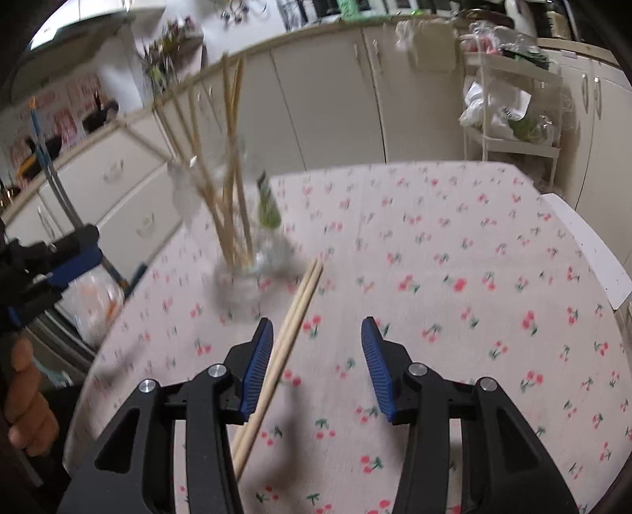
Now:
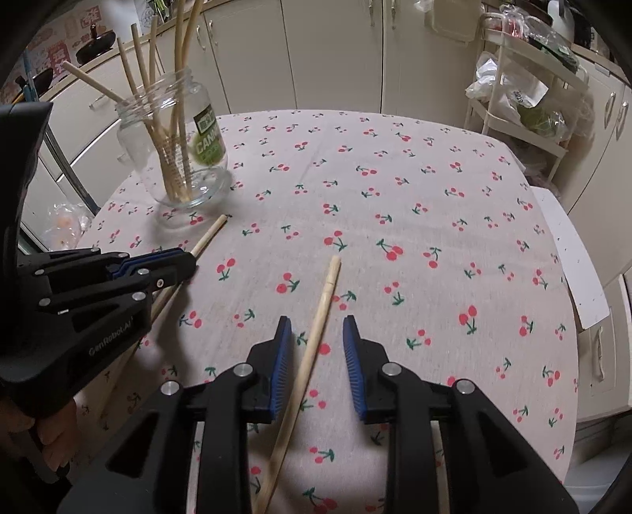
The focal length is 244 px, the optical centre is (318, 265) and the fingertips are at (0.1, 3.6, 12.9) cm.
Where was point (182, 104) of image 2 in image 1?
[239, 168]
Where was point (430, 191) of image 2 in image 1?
[468, 225]
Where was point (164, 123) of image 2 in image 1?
[219, 187]
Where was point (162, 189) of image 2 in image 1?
[219, 255]
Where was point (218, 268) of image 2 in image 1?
[304, 327]
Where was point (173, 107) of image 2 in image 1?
[228, 171]
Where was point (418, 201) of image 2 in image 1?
[463, 236]
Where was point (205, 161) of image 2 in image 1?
[270, 225]
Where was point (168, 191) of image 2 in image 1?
[226, 257]
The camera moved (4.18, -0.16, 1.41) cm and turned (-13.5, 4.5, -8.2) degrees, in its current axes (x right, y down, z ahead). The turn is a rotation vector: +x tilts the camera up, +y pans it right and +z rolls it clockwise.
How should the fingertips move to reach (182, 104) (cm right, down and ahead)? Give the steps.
In image 1: (239, 168)
Lens distortion: too large to triangulate
Depth ≈ 12.4 cm
Right of the camera ≈ -9.6 cm
Down from the camera ≈ -11.3 cm
From the fingertips = (right, down, depth) − fingertips = (-9.6, -11.3, 12.4) − (0.1, 3.6, 12.9) = (-9.7, -14.9, -0.5) cm
Between the fingers? no
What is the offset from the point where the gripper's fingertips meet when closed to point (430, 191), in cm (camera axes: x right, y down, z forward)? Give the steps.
In image 1: (468, 225)
Lens distortion: too large to triangulate
Depth ≈ 18.0 cm
Right of the camera ≈ 9.3 cm
Down from the camera ≈ -6.1 cm
From the fingertips = (right, down, depth) − fingertips = (9.3, -6.1, 18.0) − (0.1, 3.6, 12.9) = (9.2, -9.7, 5.1) cm
Between the fingers? no
